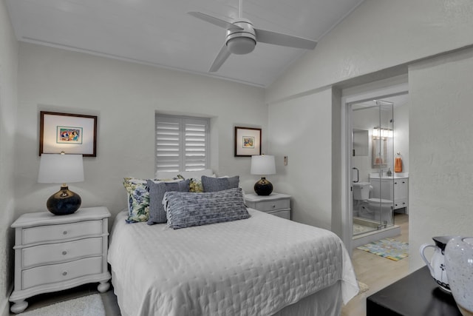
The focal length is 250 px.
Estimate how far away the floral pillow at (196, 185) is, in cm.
287.3
